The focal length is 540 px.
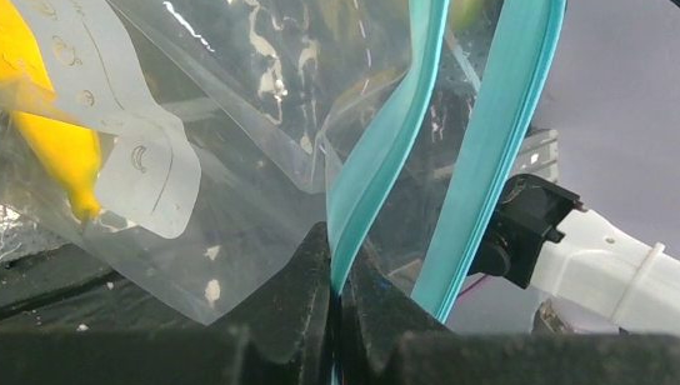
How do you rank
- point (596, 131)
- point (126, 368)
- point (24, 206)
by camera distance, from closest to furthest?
point (126, 368) → point (24, 206) → point (596, 131)

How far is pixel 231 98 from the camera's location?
32.7cm

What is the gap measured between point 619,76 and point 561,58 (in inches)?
2.95

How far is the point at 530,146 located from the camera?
0.681 meters

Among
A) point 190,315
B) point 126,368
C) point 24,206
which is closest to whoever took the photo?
point 126,368

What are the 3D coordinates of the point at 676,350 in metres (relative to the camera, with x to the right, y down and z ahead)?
(0.021, 0.010, 0.033)

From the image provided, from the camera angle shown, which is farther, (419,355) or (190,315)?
(190,315)

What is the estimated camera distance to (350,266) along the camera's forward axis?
0.363 ft

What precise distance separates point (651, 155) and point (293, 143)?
0.494m

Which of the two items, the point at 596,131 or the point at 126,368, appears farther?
the point at 596,131

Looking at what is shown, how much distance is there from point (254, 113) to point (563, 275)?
0.851 feet

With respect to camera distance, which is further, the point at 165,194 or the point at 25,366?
the point at 165,194

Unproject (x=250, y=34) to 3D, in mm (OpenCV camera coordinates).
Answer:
(-54, -96, 324)

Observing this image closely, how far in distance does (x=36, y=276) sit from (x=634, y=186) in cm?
63.8

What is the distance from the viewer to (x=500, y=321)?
0.691 meters

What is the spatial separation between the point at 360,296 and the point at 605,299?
1.194 feet

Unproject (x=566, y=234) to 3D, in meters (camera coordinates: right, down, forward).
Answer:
(0.173, 0.032, 0.410)

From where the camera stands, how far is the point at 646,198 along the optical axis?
0.647 meters

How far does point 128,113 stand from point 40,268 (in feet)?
0.343

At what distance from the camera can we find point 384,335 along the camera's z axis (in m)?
0.077

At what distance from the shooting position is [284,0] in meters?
0.324

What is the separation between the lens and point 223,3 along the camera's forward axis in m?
0.319

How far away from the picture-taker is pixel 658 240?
65.2cm
